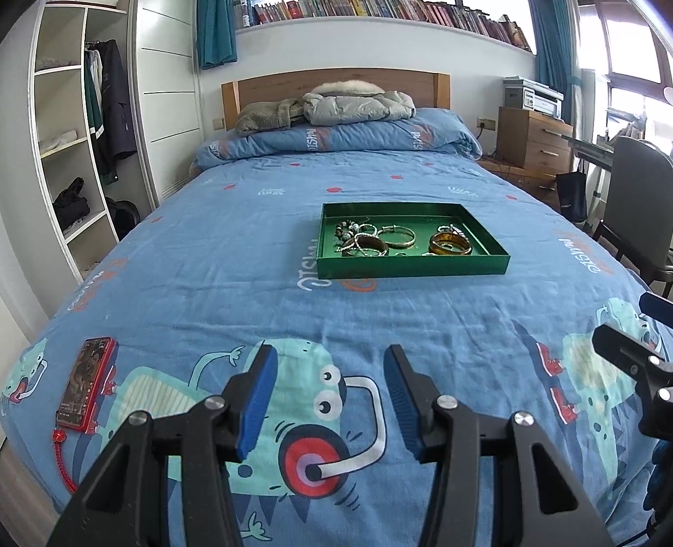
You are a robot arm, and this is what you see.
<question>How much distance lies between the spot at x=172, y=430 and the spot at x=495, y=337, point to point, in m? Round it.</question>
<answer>About 0.32 meters</answer>
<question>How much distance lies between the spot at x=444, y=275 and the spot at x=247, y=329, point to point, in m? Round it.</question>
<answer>About 0.28 meters</answer>
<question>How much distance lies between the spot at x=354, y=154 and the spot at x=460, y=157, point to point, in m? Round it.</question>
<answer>About 0.59 meters</answer>
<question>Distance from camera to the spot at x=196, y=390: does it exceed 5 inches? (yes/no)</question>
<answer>Yes</answer>
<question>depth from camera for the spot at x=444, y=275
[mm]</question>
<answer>About 376 millimeters</answer>
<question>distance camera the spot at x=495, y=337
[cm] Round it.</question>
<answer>About 27 centimeters</answer>
